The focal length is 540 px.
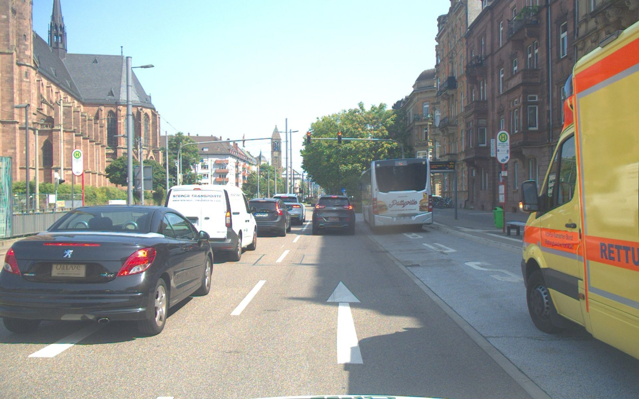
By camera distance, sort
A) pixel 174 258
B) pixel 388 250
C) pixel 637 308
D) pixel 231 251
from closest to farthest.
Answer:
pixel 637 308 < pixel 174 258 < pixel 231 251 < pixel 388 250

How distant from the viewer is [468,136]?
46572 millimetres

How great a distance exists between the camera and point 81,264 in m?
5.70

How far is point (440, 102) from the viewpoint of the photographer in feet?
206

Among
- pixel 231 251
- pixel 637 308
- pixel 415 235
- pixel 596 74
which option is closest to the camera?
pixel 637 308

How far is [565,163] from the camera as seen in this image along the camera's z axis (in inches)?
215

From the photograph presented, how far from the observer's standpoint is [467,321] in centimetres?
682

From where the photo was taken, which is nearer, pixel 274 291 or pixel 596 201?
pixel 596 201

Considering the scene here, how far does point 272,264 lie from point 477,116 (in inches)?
1398

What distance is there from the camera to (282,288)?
9.19 meters

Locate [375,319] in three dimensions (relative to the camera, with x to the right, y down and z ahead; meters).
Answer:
(0.66, 1.52, 6.95)

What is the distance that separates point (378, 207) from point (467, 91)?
3234 centimetres

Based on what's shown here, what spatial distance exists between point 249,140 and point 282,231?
19.1 meters

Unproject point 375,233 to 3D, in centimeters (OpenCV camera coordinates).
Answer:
(221, 155, 2339)

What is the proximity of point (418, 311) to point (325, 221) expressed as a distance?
14926 mm

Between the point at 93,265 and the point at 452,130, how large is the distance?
172 ft

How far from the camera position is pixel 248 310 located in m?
7.40

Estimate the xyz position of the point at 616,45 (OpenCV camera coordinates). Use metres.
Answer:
(2.20, -1.09, 4.06)

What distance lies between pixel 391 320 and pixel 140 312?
316cm

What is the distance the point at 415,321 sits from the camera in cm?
684

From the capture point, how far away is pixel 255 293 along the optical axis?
8.70 metres

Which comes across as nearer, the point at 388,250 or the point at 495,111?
the point at 388,250

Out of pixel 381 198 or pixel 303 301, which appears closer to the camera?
pixel 303 301
